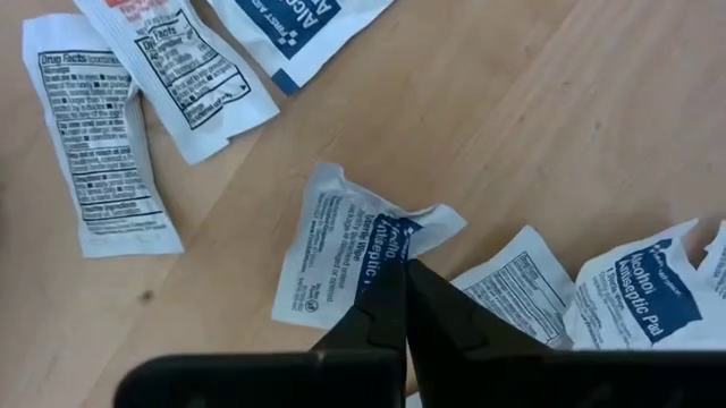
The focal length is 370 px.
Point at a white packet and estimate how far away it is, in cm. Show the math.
Location: (86, 90)
Endpoints: (56, 151), (143, 124)
Size in the image = sqrt((143 - 56)**2 + (151 - 124)**2) = 91 px
Real size ~ 2.3 cm
Depth = focal length * real size / size in the image = 370 * 2.3 / 91 = 9.4 cm
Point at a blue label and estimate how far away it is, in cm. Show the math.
Location: (656, 294)
Endpoints: (626, 305), (682, 281)
Size in the image = sqrt((682 - 626)**2 + (305 - 281)**2) = 61 px
Real size ~ 1.9 cm
Depth = focal length * real size / size in the image = 370 * 1.9 / 61 = 11.5 cm
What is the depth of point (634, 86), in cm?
10.1
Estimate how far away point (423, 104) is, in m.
0.10
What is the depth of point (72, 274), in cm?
10.2
